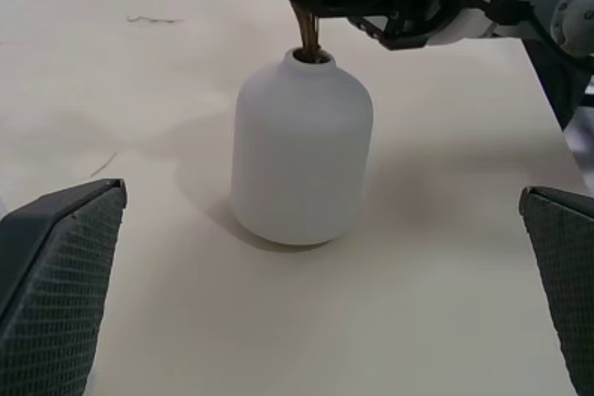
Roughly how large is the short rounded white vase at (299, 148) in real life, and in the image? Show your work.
Actual size: about 9.4 cm
Opposite edges: (286, 244), (311, 64)
Size in pixels = sqrt((311 - 286)^2 + (244 - 64)^2) = 182 px
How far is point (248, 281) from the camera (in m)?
0.296
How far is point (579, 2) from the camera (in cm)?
33.7
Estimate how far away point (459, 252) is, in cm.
31.6
